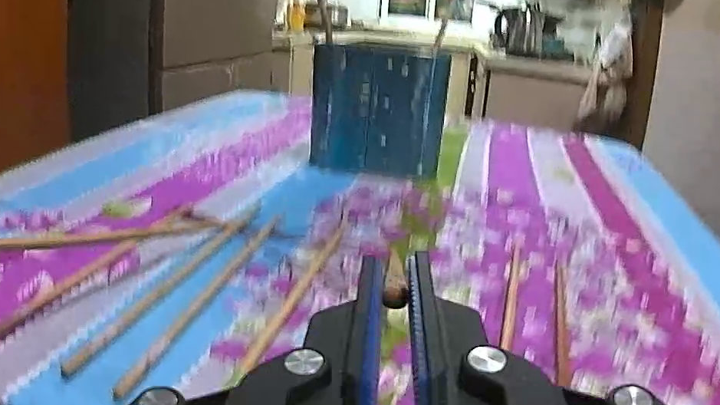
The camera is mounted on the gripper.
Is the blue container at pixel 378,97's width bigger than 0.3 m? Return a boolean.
False
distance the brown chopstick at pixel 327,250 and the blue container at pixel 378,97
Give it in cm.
Close to 19.8 cm.
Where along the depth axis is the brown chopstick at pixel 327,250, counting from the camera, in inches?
I'd estimate 13.8 in.
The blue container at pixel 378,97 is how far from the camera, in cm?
I'd say 49.2 cm.
